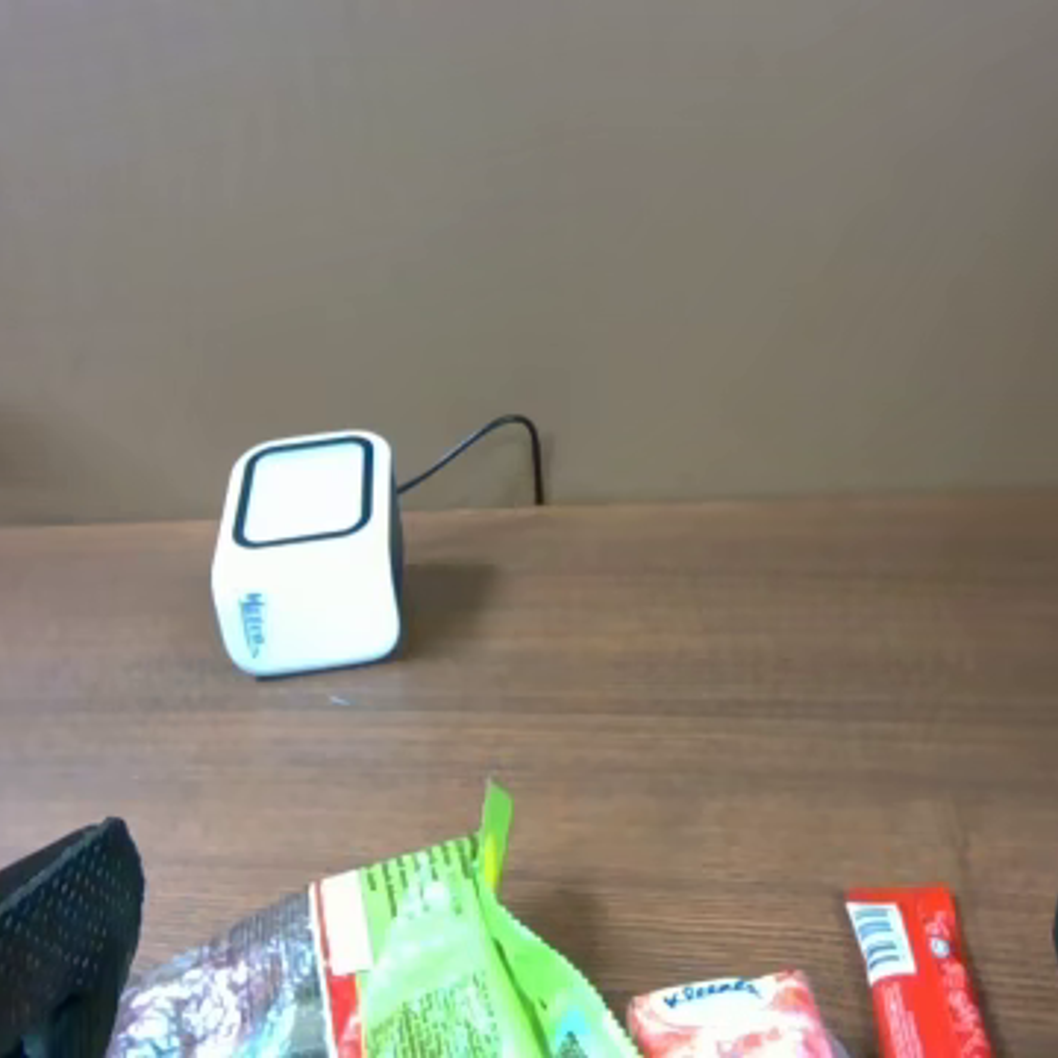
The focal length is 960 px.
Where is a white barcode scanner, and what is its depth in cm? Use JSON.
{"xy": [310, 553], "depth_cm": 47.3}
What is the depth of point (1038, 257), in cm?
54.0
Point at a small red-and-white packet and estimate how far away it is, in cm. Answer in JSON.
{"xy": [730, 1015], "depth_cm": 26.0}
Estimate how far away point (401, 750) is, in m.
0.42
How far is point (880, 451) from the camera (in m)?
0.61
